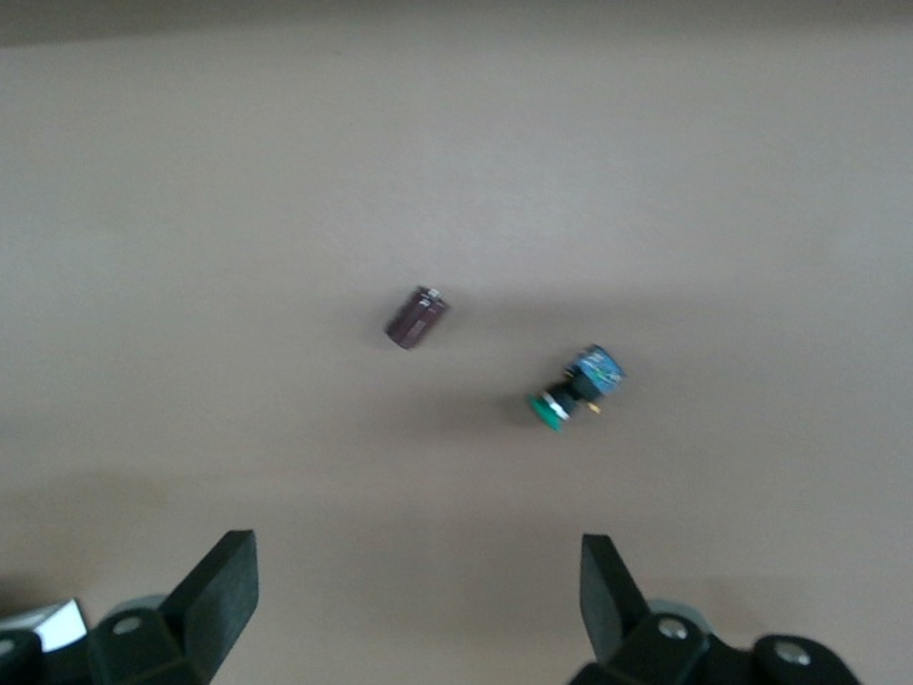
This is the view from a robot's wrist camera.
Operator: Teleop check — nudging the hand 700 millimeters forward, would it still be short of the green-capped button?
Robot: no
Operator: Teleop check — nudging the hand 700 millimeters forward, would it still be short of the dark cylinder?
Robot: no
Operator: The dark cylinder on the left side of the tool?
Robot: yes
Operator: In the wrist camera, up or down from the end effector centerline, how far is the dark cylinder? Reply in plain English.
Robot: Move 48 millimeters up.
Operator: side-to-side offset of the green-capped button from fingertips
Reply in plain English.
Robot: 109 millimeters to the right.
